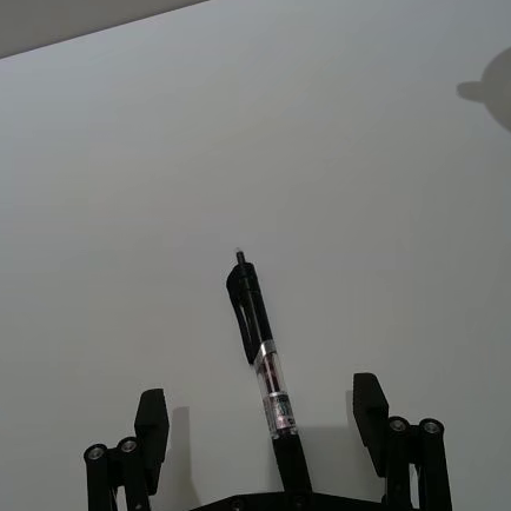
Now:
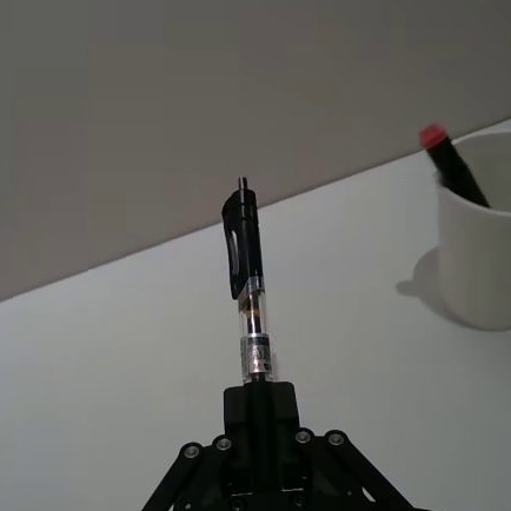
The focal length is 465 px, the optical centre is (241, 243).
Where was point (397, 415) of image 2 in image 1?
[426, 239]
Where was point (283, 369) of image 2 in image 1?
[294, 172]
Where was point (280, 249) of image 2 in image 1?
[316, 30]
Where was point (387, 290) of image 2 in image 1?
[446, 92]
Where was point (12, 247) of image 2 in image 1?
out of view
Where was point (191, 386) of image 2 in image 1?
[181, 180]
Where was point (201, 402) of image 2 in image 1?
[191, 198]
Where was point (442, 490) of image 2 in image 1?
[462, 328]
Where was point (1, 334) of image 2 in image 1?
out of view
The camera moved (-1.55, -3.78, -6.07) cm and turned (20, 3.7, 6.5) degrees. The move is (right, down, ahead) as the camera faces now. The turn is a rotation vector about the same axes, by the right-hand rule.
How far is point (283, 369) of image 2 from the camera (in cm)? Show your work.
In image 1: (294, 172)
Lens distortion: small
Without the rotation = (294, 172) rotated by (-20, -3.7, -6.5) degrees = (265, 332)
Shift in y = 332 - 369 = -37 px
Pixels from centre = 332 - 243 = 89 px
Depth = (focal length × move down - pixels from centre × move ahead) / shift = (465 × (-3.78) - 89 × (-6.07)) / (-37) = (-1757.7 - (-540.23)) / (-37) = -1217.47 / (-37) = 32.9 cm
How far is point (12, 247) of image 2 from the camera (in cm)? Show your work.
In image 1: out of view, so can't triangulate
Depth ≈ 39.9 cm
